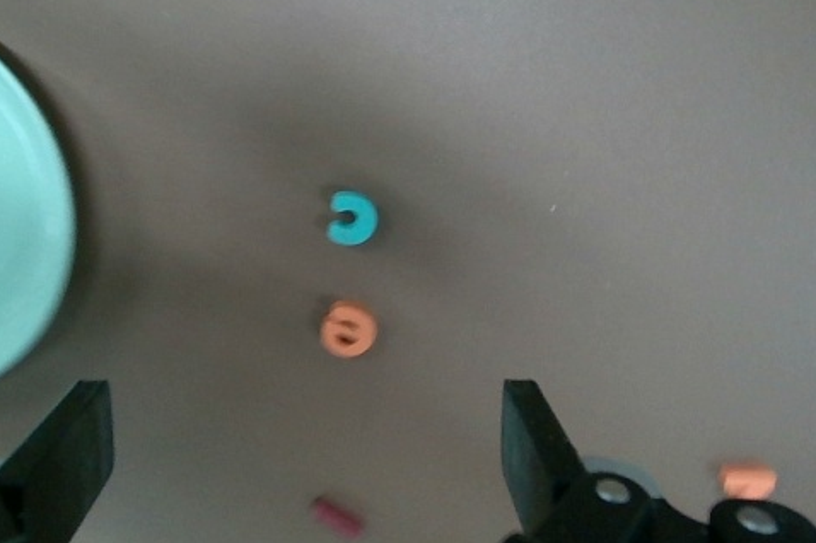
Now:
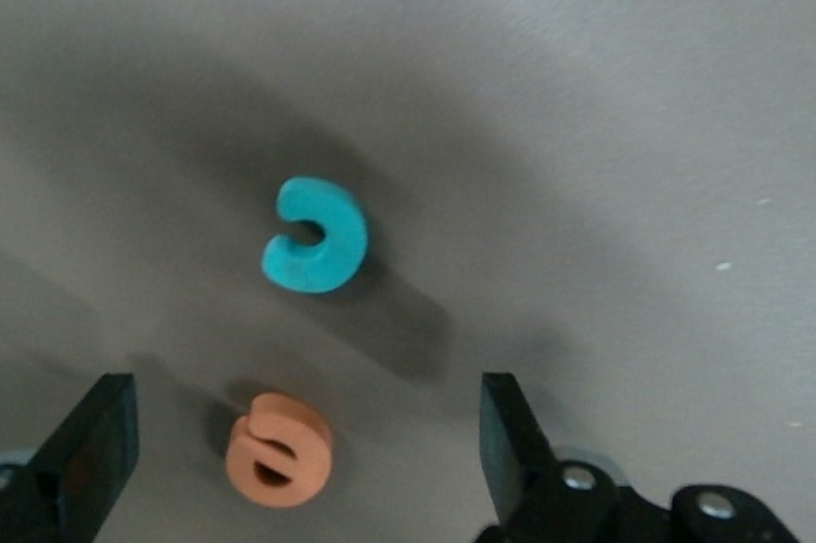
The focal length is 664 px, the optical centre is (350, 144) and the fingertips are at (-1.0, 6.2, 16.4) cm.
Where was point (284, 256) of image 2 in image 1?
[338, 229]
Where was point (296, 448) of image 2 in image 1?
[356, 324]
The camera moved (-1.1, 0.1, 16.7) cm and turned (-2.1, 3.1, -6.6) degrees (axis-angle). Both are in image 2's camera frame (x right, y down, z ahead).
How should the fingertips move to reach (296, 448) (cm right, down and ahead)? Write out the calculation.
Match in image 1: (356, 324)
Lens distortion: small
Corrected for the turn = (356, 324) rotated by (2.1, -3.1, 6.6) degrees = (301, 296)
Parallax in y = 296 - 448 = -152 px
Pixels from centre = 296 - 144 = 152 px
Depth = (focal length * move down - pixels from centre * move ahead) / parallax = (664 * 0.1 - 152 * 16.7) / (-152) = (66.4 - 2538.4) / (-152) = -2472 / (-152) = 16.3 cm
Right of the camera = (x - centre x) * depth / focal length = (296 - 350) * 16.3 / 664 = -1.3 cm
Down from the camera = (y - centre y) * depth / focal length = (448 - 144) * 16.3 / 664 = 7.5 cm
From the fingertips = (right, down, depth) - fingertips = (-1.3, 7.5, 16.3) - (-1.0, 6.2, 16.4) = (-0.3, 1.3, -0.1) cm
Between the fingers? maybe
